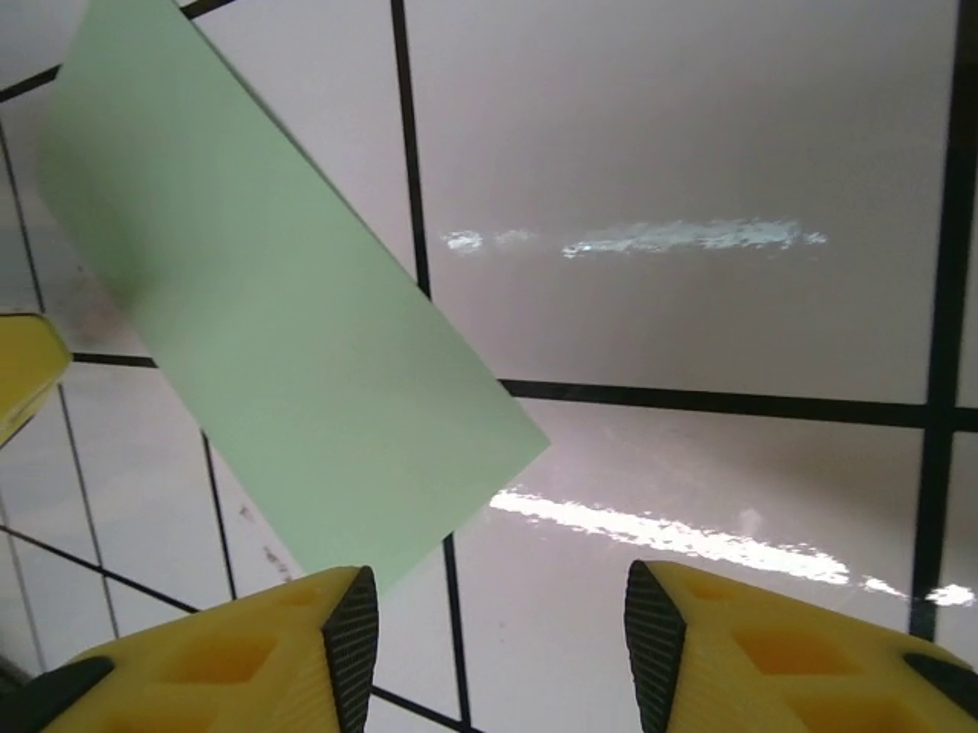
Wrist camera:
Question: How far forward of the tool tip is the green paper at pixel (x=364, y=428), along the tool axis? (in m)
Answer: The green paper at pixel (x=364, y=428): 0.071 metres.

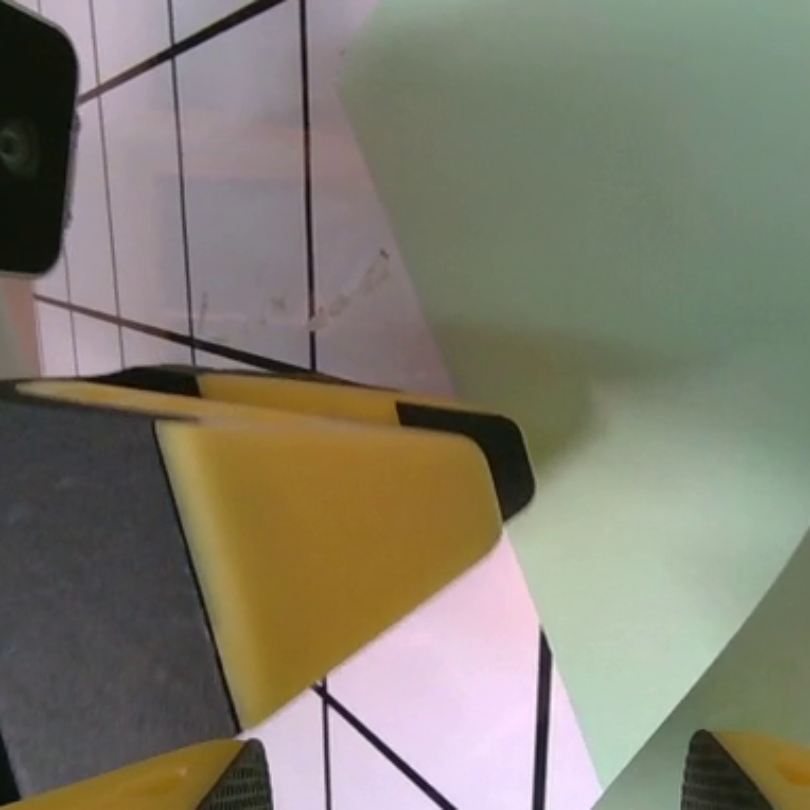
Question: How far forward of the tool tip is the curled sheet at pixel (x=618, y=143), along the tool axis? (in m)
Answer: The curled sheet at pixel (x=618, y=143): 0.077 metres.

